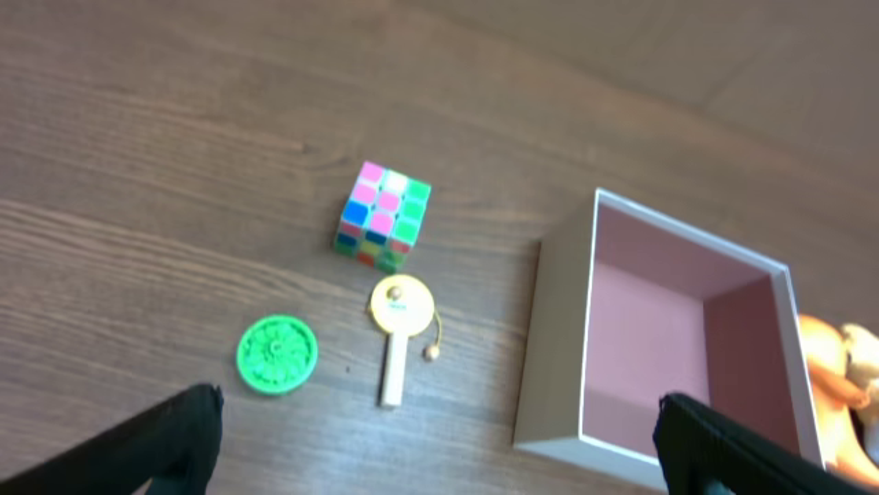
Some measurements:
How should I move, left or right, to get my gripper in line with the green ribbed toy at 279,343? left
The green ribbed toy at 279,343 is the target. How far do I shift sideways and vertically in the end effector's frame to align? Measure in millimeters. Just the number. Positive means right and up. [-108, -116]
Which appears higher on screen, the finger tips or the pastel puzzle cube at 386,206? the pastel puzzle cube at 386,206
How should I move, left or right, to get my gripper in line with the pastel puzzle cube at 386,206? left
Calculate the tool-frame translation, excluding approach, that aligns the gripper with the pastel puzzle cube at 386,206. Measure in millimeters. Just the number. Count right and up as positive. [-40, -45]
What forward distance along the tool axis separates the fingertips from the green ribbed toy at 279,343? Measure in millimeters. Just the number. 169
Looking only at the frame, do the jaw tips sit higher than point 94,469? yes
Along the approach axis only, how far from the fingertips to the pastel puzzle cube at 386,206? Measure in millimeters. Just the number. 239
